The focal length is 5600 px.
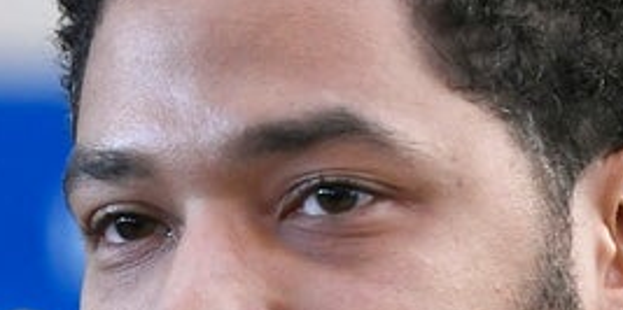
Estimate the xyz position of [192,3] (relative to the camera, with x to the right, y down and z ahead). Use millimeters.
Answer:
(-94, -120, 4439)

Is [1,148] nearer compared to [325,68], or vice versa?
[325,68]

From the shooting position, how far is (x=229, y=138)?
4.30m

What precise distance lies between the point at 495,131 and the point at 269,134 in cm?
22

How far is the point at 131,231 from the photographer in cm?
450

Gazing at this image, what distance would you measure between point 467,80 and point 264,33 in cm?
18

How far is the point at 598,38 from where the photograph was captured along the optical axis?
456 centimetres

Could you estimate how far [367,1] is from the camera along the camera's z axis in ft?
14.3

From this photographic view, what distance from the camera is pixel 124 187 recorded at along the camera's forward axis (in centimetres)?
446

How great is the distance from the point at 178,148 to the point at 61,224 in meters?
7.45

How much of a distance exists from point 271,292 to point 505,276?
194 mm

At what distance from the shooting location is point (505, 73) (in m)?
4.44

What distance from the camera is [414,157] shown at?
4.31 m

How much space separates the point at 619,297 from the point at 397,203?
1.05 ft

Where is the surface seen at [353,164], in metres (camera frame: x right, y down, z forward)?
(0.03, 0.01, 4.30)

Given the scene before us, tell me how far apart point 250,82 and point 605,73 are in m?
0.38

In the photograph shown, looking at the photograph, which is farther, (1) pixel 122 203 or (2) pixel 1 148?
(2) pixel 1 148

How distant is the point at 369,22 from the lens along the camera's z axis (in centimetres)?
435

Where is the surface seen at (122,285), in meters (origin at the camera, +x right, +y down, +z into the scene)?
(-0.15, 0.10, 4.49)

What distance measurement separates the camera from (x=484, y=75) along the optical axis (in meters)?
4.42
